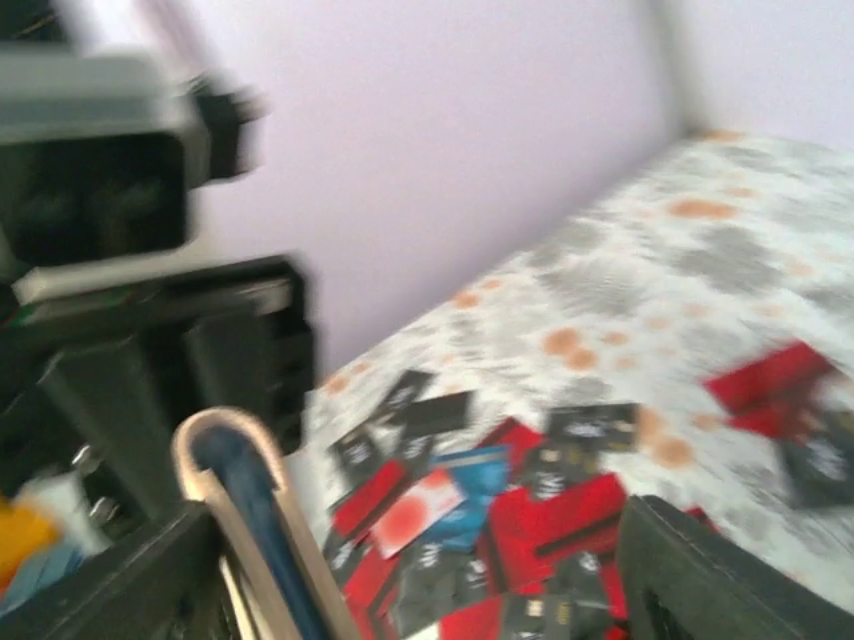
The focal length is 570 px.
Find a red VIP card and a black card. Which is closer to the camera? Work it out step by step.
Red VIP card: pixel (766, 390), depth ≈ 45.2 cm
Black card: pixel (825, 459), depth ≈ 39.0 cm
Depths: 39.0 < 45.2
Answer: black card
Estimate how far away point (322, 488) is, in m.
0.616
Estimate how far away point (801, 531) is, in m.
0.365
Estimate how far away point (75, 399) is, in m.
0.129
